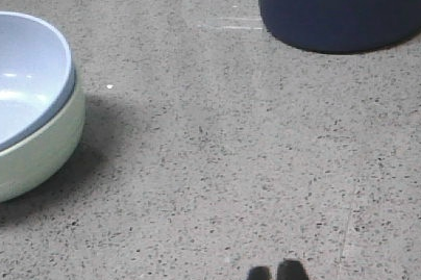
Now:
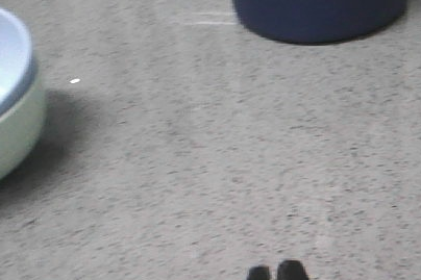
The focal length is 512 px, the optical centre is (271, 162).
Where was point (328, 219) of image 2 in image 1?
[356, 228]
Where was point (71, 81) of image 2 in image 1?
[106, 87]
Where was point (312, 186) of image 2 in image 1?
[339, 196]
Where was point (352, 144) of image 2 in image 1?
[379, 154]
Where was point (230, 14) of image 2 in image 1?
[258, 21]
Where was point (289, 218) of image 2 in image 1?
[318, 226]
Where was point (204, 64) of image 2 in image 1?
[234, 71]
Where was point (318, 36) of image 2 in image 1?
[345, 46]
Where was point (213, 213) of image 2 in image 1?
[244, 220]
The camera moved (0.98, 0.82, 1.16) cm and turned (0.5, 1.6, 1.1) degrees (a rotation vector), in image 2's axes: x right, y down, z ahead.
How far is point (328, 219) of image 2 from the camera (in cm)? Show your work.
Match in image 1: (356, 228)
Lens distortion: small
Corrected for the turn = (356, 228) rotated by (-0.5, -1.6, -1.1) degrees = (343, 231)
Disparity in x = 343 - 328 = 15 px
Pixels from centre = 343 - 271 = 72 px
Depth = (focal length * move right - pixels from centre * move ahead) / disparity = (512 * 0.98 - 72 * 1.16) / 15 = (501.76 - 83.52) / 15 = 418.24 / 15 = 27.9 cm
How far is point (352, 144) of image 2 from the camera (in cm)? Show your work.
Match in image 1: (379, 154)
Lens distortion: small
Corrected for the turn = (379, 154) rotated by (-0.5, -1.6, -1.1) degrees = (364, 157)
Disparity in y = 157 - 144 = 13 px
Pixels from centre = 157 - 162 = -5 px
Depth = (focal length * move down - pixels from centre * move ahead) / disparity = (512 * 0.82 - (-5) * 1.16) / 13 = (419.84 - (-5.8)) / 13 = 425.64 / 13 = 32.7 cm
